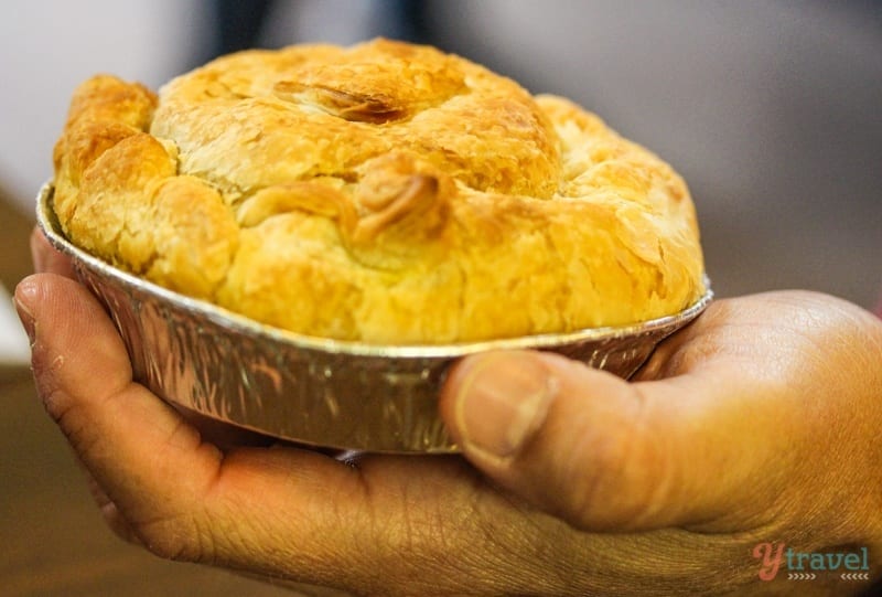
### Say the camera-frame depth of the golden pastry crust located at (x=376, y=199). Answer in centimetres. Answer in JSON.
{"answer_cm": 23.9}

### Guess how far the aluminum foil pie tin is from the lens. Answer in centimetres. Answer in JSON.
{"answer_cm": 23.5}

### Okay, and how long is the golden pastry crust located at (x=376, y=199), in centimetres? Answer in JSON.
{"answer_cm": 13.1}

